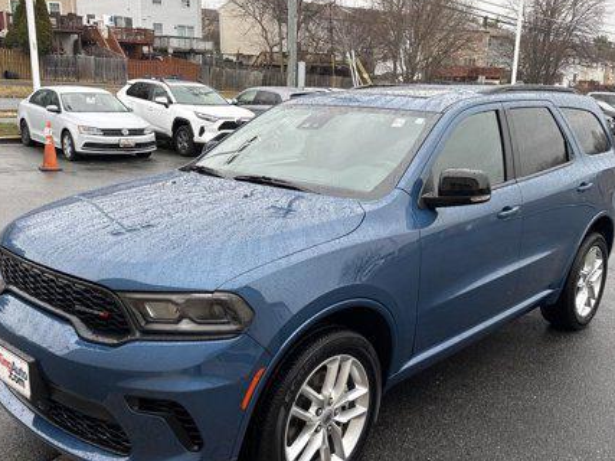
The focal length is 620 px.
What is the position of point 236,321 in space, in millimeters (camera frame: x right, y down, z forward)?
(-256, 332, 2259)

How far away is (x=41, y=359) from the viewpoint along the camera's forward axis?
2412 mm

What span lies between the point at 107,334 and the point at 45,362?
0.29 meters

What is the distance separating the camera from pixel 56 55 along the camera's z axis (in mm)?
42540

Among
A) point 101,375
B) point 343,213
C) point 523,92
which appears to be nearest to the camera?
point 101,375

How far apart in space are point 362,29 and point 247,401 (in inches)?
1855

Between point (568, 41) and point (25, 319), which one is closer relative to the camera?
point (25, 319)

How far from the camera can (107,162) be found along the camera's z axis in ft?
42.5

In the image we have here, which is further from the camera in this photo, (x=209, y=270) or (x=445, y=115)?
(x=445, y=115)

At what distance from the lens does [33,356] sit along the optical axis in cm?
245

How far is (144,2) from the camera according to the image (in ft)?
193

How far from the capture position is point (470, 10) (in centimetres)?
3976

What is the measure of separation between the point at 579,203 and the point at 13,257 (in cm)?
359

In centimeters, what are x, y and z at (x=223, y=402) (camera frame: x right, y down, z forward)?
(-30, 62, 225)

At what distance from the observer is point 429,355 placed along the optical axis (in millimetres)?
3228

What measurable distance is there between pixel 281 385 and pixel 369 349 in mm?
510

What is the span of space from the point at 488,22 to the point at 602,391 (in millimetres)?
42118

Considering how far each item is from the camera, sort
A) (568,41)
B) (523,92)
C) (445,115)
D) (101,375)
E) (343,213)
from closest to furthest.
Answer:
(101,375) → (343,213) → (445,115) → (523,92) → (568,41)

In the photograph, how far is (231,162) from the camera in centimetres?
379

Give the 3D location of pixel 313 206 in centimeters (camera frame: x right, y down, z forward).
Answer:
(3, -11, 287)

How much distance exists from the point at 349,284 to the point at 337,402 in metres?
0.55

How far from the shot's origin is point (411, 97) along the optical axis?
12.3ft

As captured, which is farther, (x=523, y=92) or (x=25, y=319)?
(x=523, y=92)
